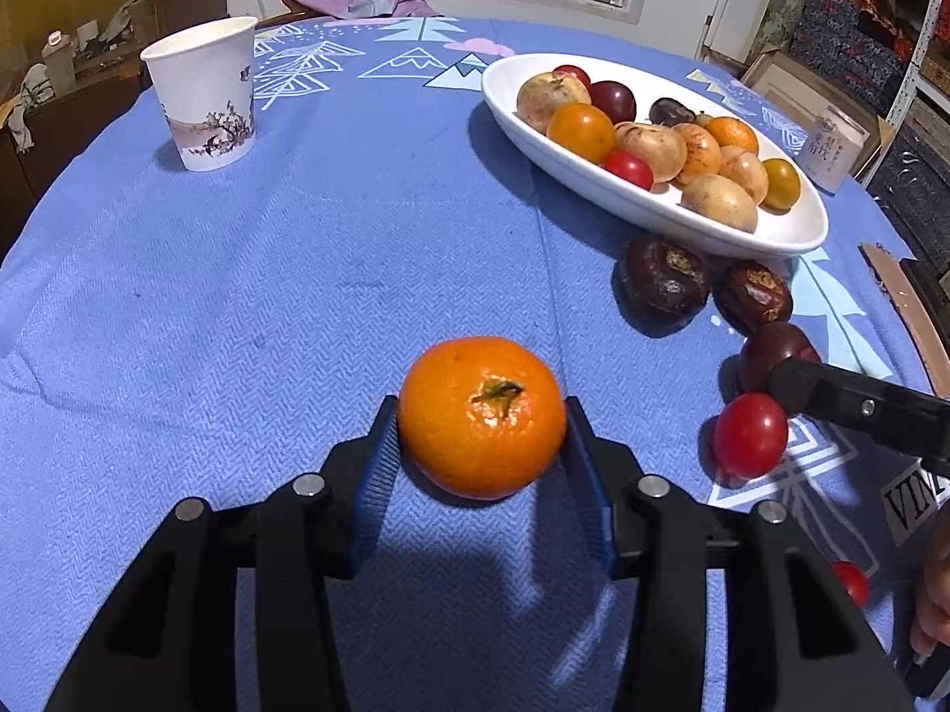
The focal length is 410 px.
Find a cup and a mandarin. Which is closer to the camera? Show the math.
Cup: pixel (201, 66), depth ≈ 15.1 cm
Mandarin: pixel (480, 410), depth ≈ 9.5 cm
Depths: 9.5 < 15.1
Closer to the camera: mandarin
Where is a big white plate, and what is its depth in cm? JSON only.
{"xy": [793, 232], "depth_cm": 21.2}
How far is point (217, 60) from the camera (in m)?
0.15
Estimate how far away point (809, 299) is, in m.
0.20
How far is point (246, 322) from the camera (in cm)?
13.9
